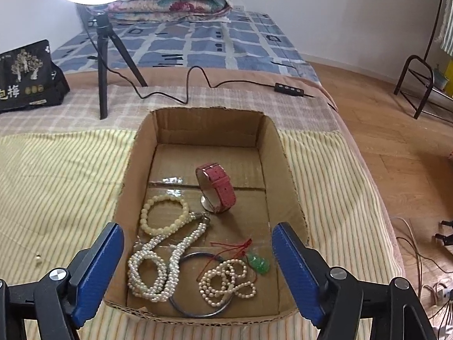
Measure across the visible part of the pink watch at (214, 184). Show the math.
Real span ≈ 5.5 cm
Endpoints: (208, 163), (222, 212)
Apparent span = sqrt((222 - 208)^2 + (212 - 163)^2) = 51 px
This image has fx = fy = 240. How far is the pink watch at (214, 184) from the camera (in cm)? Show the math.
Distance from the camera = focal length * real span / apparent span = 240 * 5.5 / 51 = 25.9 cm
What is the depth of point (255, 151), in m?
0.344
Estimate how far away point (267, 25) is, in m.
1.029
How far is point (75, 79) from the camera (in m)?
0.541
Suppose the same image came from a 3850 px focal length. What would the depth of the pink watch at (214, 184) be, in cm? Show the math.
Distance from the camera = focal length * real span / apparent span = 3850 * 5.5 / 51 = 415.2 cm
